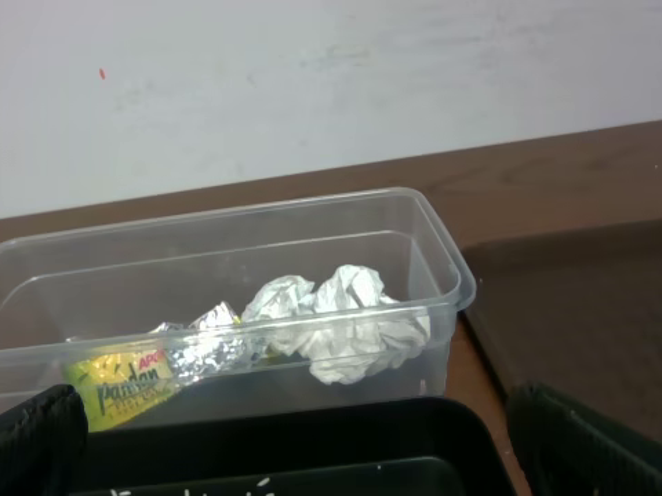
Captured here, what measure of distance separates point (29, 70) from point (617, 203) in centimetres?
67.1

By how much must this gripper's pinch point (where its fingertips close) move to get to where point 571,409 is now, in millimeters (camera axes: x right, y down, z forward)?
(50, -6, -15)

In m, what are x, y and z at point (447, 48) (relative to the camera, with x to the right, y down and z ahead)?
(0.139, -0.241, 0.553)

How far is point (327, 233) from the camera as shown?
333 millimetres

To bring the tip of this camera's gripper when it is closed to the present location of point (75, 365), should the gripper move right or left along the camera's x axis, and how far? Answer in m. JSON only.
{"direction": "left", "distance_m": 0.123}

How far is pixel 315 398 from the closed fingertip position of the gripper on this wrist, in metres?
0.169

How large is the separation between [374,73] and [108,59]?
32.2 centimetres

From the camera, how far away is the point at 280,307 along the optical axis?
294 millimetres

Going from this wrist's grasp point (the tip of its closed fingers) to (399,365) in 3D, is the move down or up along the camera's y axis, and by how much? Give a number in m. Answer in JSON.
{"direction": "down", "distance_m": 0.031}

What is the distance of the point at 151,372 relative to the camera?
228 millimetres

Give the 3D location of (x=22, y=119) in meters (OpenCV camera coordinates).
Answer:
(-0.391, -0.164, 0.532)

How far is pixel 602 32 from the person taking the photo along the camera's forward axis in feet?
1.858

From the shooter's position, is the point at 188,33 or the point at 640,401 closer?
the point at 640,401

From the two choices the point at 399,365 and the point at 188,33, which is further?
the point at 188,33

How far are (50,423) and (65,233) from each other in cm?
28.1

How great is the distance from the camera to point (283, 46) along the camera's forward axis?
20.78 inches

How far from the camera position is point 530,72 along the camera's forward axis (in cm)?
58.0

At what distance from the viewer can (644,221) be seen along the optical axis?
44.0cm

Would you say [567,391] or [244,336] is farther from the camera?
[567,391]

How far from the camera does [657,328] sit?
0.324 meters

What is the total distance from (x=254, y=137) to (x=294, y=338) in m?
0.410

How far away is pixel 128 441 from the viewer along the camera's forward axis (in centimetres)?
23.8

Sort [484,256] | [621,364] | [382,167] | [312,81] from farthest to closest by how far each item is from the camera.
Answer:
[382,167], [312,81], [484,256], [621,364]

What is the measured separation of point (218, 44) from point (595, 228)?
442mm

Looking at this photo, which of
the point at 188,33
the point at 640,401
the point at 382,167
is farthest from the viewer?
the point at 382,167

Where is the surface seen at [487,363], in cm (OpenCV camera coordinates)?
(10.5, 7.8, 31.3)
